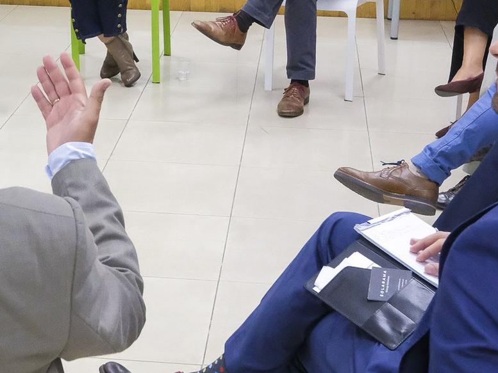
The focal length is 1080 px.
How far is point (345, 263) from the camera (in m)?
1.886
